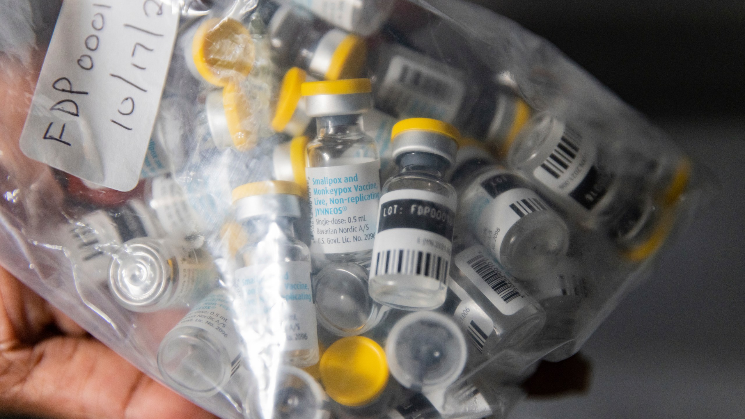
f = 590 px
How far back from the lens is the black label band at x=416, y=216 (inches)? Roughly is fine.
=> 5 inches
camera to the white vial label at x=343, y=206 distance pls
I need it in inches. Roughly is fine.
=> 5 inches
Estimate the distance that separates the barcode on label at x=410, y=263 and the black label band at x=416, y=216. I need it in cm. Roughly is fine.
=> 1 centimetre
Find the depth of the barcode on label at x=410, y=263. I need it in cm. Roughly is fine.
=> 11 centimetres
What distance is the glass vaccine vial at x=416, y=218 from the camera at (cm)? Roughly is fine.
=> 11 centimetres
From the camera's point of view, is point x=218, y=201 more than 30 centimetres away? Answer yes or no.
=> No
